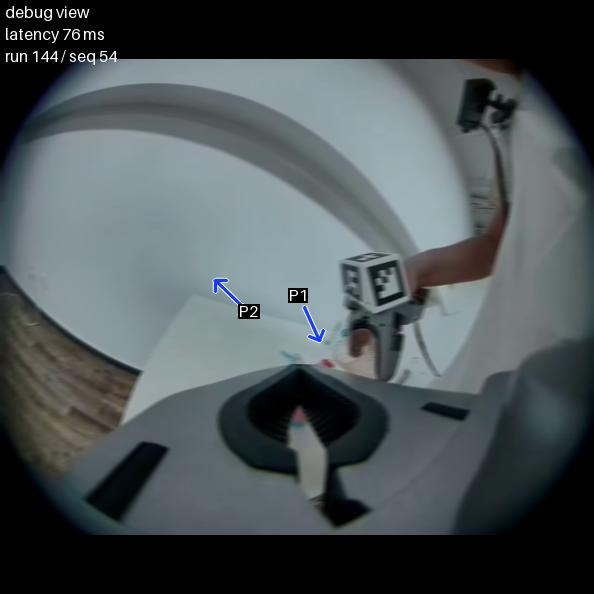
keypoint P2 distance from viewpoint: 21 inches
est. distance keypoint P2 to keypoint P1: 21 inches
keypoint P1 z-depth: 26 inches
